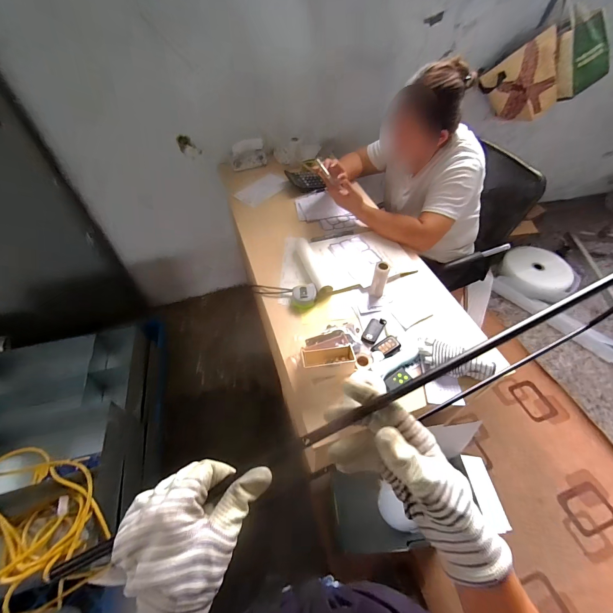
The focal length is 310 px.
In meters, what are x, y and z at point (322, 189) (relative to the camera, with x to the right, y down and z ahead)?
(0.059, -0.433, 1.136)

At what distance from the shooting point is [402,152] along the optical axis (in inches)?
41.65

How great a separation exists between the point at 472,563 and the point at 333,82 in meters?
1.460

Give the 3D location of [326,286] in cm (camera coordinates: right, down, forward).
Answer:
(5.5, -5.4, 82.2)

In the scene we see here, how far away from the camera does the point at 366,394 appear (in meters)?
0.280

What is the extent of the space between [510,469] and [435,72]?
1374mm

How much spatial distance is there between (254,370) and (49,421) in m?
0.799

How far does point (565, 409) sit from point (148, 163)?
210.5cm

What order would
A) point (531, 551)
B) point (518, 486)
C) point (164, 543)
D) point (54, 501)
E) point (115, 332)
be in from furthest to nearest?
point (115, 332), point (518, 486), point (531, 551), point (54, 501), point (164, 543)

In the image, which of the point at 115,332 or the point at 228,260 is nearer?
the point at 115,332

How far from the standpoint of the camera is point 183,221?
156.6cm

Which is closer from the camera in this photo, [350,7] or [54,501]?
[54,501]

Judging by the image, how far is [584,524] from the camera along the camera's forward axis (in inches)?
43.14

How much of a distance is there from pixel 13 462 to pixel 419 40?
196.9 cm

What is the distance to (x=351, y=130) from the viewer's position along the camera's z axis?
1.325 metres

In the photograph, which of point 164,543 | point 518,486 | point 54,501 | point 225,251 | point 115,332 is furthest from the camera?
point 225,251

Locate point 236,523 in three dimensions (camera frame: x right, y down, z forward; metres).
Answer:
(-0.053, 0.164, 0.232)

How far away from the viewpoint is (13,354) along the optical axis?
3.609 feet

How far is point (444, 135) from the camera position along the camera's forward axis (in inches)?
35.77

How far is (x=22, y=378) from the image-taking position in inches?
43.45

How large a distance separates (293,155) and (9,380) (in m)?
1.335

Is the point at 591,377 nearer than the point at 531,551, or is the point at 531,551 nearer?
the point at 531,551

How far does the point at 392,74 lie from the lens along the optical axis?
123.9 centimetres
